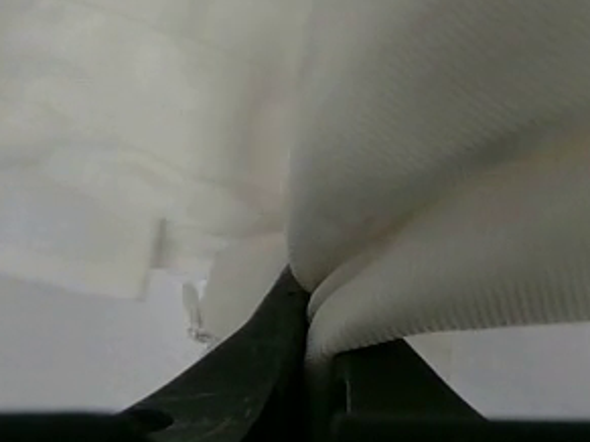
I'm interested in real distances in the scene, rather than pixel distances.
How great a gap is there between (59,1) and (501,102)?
0.370 ft

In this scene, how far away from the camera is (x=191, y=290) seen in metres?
0.250

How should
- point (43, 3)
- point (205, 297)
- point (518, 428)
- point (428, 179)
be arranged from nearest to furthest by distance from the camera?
point (518, 428) < point (428, 179) < point (43, 3) < point (205, 297)

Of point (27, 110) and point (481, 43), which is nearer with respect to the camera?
point (481, 43)

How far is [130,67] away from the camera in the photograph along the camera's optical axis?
20.8 cm

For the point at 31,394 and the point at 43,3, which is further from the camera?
the point at 31,394

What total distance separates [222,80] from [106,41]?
1.20 inches

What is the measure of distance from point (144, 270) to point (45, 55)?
7.2 cm

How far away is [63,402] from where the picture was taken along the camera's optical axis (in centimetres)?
27.3

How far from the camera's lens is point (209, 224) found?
0.236 m

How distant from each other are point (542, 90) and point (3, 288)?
16.9 centimetres

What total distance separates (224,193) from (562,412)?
15.6 cm

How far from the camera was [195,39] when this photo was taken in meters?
0.205

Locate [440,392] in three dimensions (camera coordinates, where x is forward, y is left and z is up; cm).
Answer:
(8.3, -1.5, -1.8)

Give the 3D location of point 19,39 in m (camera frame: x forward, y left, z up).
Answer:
(0.202, 0.069, 0.045)

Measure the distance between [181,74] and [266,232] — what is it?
0.056 metres

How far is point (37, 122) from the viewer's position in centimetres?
21.3

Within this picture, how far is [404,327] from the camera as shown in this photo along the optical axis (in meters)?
0.110

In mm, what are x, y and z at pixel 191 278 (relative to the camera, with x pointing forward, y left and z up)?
(248, 31, -17)

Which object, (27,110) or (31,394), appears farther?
(31,394)

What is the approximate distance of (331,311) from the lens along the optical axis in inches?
4.39

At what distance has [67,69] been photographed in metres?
0.206

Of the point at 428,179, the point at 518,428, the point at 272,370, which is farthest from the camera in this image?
the point at 428,179
